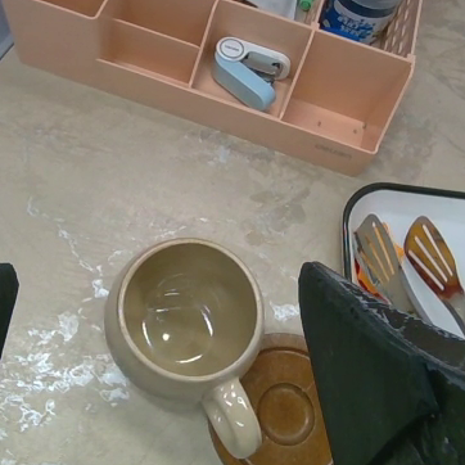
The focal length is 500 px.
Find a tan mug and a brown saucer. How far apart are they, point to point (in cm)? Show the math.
Tan mug: pixel (184, 307), depth ~ 36.5 cm
Brown saucer: pixel (293, 459), depth ~ 33.4 cm
Offset across the image ~ 12.0 cm
Depth offset = 36.5 - 33.4 = 3.1 cm
Distance = sqrt(offset across the image**2 + depth offset**2) = sqrt(12.0**2 + 3.1**2) = 12.4 cm
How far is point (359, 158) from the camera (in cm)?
41.7
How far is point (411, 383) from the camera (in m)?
0.08
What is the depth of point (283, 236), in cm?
41.1
